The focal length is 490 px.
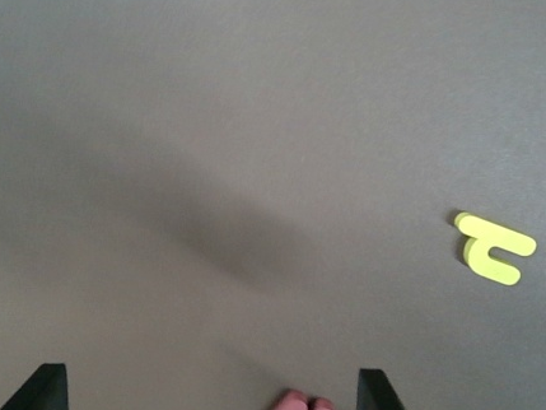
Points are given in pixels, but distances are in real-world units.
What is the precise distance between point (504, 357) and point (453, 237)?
0.211ft

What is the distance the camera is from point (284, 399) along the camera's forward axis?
0.806 feet

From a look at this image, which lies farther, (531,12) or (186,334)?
(186,334)

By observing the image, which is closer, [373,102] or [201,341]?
[373,102]

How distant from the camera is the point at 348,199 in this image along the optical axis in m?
0.223

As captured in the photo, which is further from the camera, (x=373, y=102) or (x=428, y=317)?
(x=428, y=317)

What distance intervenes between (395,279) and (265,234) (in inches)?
2.48

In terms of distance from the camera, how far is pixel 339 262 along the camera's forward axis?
230 millimetres

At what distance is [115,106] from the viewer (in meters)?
0.218

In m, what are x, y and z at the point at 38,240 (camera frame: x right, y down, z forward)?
(-0.115, 0.017, 0.235)

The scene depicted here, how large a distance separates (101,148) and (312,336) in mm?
134

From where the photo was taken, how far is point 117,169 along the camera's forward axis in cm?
22.5

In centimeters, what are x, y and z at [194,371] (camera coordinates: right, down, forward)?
(-4.0, 8.4, 24.7)

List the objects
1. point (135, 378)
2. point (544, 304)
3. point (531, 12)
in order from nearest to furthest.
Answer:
point (531, 12)
point (544, 304)
point (135, 378)

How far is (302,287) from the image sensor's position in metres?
0.234

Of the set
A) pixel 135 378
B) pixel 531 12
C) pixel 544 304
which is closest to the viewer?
pixel 531 12

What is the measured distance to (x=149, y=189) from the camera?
22.7cm

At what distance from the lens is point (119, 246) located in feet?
0.768

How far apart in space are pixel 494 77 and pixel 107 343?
21.8 centimetres

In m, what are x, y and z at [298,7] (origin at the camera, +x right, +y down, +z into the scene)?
(0.010, -0.082, 0.205)

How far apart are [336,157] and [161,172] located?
0.080m

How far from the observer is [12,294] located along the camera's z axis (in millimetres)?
243

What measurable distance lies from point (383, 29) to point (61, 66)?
0.141 meters
